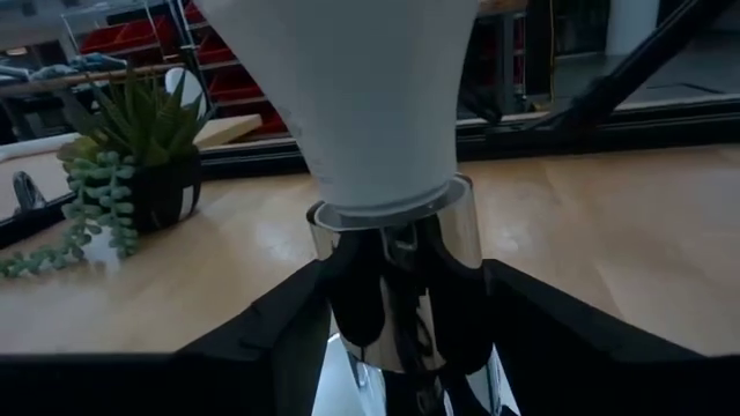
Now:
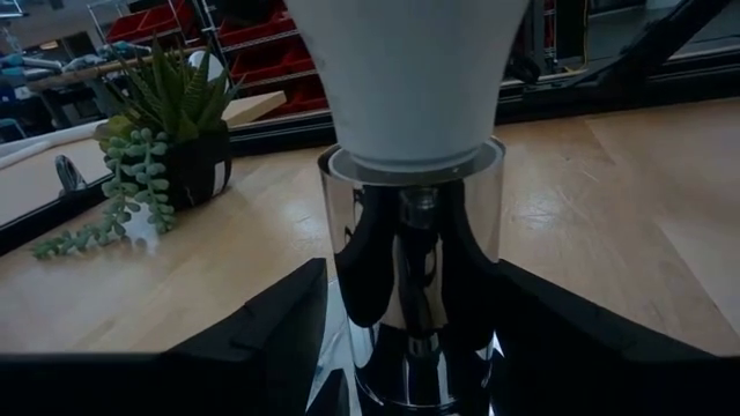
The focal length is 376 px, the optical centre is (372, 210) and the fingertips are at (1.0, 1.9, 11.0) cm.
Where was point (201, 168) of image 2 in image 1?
[169, 192]
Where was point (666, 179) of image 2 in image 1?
[607, 222]
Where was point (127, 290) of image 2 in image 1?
[81, 316]
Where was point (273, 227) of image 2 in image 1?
[243, 252]
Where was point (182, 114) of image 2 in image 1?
[151, 141]
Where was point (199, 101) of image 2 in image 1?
[171, 126]
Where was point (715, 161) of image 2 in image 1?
[649, 206]
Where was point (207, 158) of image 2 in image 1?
[175, 183]
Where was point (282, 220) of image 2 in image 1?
[253, 246]
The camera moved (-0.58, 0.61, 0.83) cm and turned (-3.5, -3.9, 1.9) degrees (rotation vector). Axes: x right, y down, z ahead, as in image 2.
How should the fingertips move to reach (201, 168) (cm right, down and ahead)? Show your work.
Same point in image 1: (169, 192)
Lens distortion: small
With the camera's turn undone = (169, 192) rotated by (3.5, 3.9, -1.9) degrees = (199, 176)
Disparity in y = 176 − 168 = 8 px, too small to triangulate
Depth ≈ 30.4 cm
Right of the camera = (x − centre x) × depth ÷ focal length = (201 − 372) × 30.4 ÷ 376 = -13.8 cm
Down from the camera = (y − centre y) × depth ÷ focal length = (168 − 210) × 30.4 ÷ 376 = -3.4 cm
Offset = (right, down, depth) − fingertips = (-13.8, -3.4, 30.4) − (1.0, 1.9, 11.0) = (-14.8, -5.3, 19.4) cm
Between the fingers? no
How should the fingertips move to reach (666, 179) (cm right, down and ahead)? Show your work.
Same point in image 1: (607, 222)
Lens distortion: small
With the camera's turn undone = (607, 222) rotated by (3.5, 3.9, -1.9) degrees = (644, 190)
Disparity in x = 644 − 666 = -22 px
Pixels from centre = 644 − 372 = 272 px
Depth = (focal length × move right − pixels from centre × move ahead) ÷ disparity = (376 × (-0.58) − 272 × 0.83) ÷ (-22) = (-218.08 − 225.76) ÷ (-22) = -443.84 ÷ (-22) = 20.2 cm
Right of the camera ≈ 16.0 cm
Down from the camera ≈ -1.7 cm
Offset = (right, down, depth) − fingertips = (16.0, -1.7, 20.2) − (1.0, 1.9, 11.0) = (15.0, -3.6, 9.2) cm
Between the fingers? no
